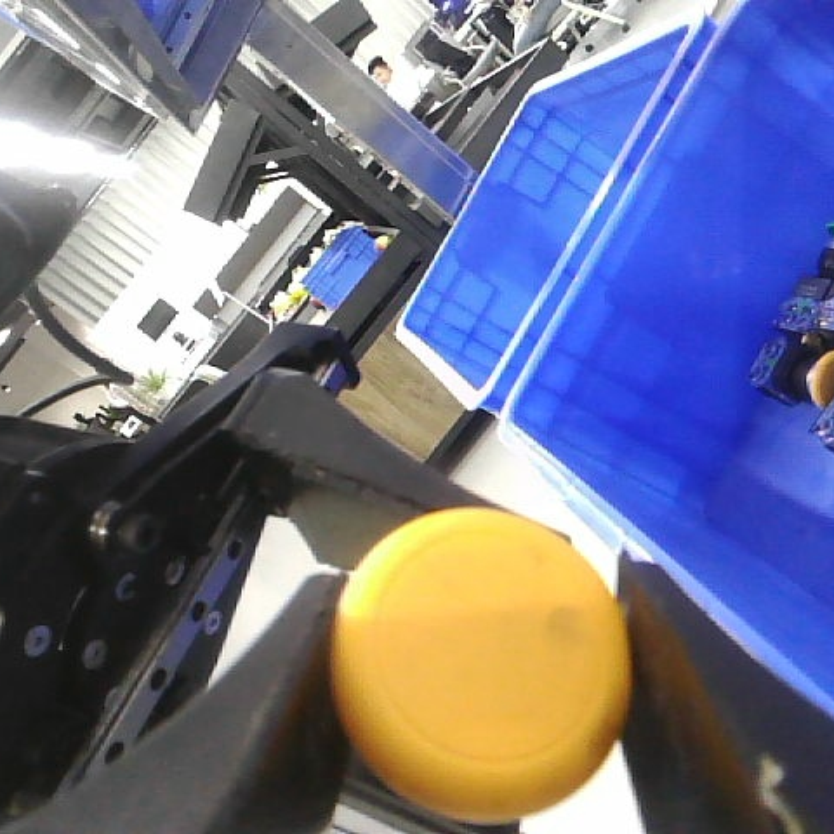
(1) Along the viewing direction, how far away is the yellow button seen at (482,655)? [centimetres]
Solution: 10.3 centimetres or so.
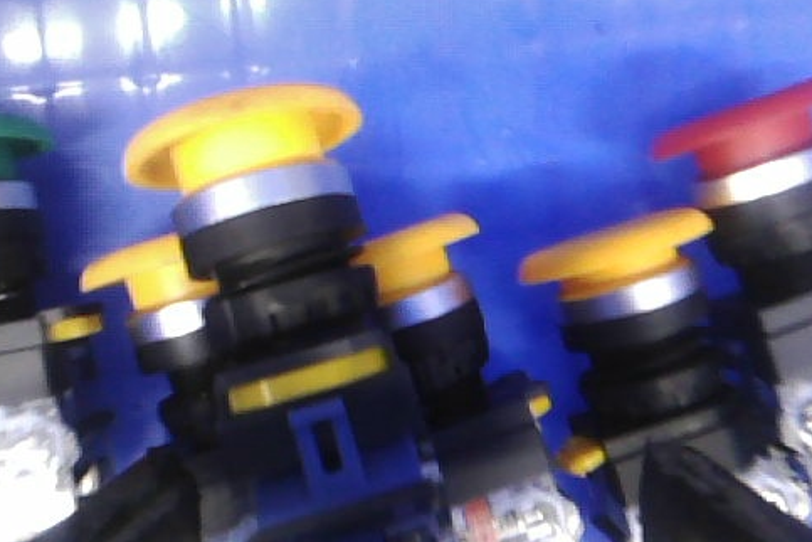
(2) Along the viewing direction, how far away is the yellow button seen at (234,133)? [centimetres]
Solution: 12.4 centimetres or so.
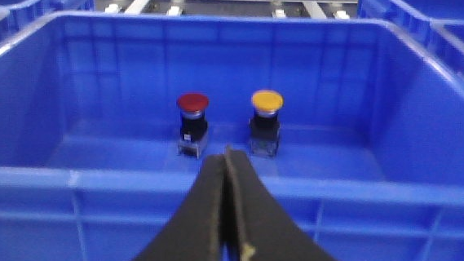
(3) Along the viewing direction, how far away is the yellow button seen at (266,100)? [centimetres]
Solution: 48.5 centimetres or so.
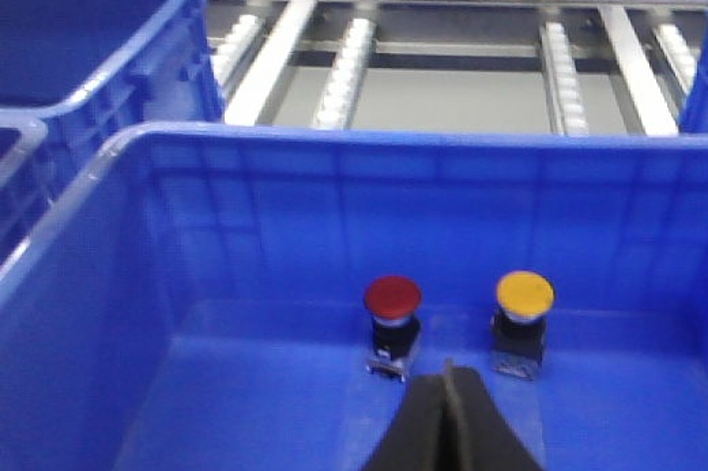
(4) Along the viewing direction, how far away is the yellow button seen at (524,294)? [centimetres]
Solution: 45.2 centimetres or so.
